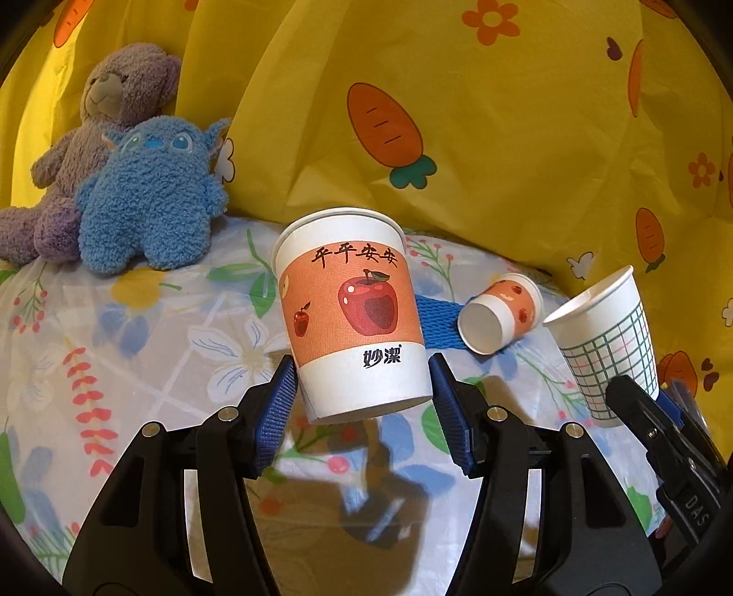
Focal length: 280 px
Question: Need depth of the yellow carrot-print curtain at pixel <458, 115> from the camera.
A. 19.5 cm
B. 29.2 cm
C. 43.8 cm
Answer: B

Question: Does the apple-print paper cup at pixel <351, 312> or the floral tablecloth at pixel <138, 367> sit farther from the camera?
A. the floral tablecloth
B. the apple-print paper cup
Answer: A

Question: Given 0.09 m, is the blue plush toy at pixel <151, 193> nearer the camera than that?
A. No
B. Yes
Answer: A

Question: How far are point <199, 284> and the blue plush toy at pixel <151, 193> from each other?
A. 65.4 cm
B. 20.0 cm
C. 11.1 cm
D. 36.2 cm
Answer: C

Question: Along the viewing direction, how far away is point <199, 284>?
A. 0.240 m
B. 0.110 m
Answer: A

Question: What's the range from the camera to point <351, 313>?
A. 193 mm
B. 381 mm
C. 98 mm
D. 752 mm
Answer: C

